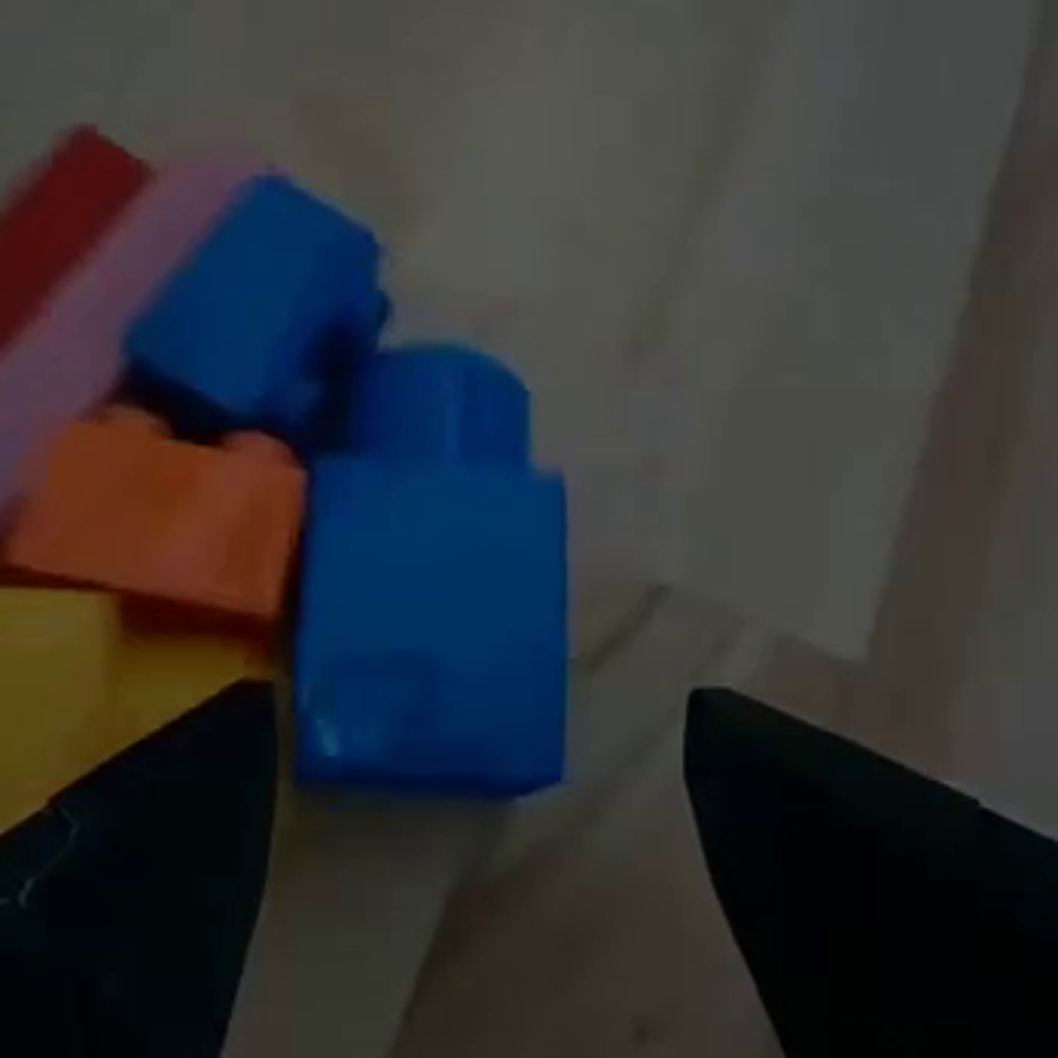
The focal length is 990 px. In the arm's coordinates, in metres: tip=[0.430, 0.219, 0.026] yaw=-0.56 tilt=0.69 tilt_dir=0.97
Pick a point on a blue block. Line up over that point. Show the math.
Blue block: pixel (431, 620)
Spot straight below the gripper: (493, 721)
Offset right in the picture ≈ -0.007 m
Offset up in the picture ≈ 0.011 m
Picture right, in the arm's axes = (cos(yaw), sin(yaw)) = (cos(-0.56), sin(-0.56)) = (0.847, -0.531)
Picture up, in the arm's axes = (-sin(yaw), cos(yaw)) = (0.531, 0.847)
Move = offset right × picture right + offset up × picture up = -0.007 × (0.847, -0.531) + 0.011 × (0.531, 0.847) = (0.000, 0.013) m
Target = tip + move = (0.430, 0.219) + (0.000, 0.013) = (0.430, 0.232) m
Distance to move = √(0.000² + 0.013²) = 0.013 m
Already lined up (within 0.02 m)? 0.013 < 0.02, so yes
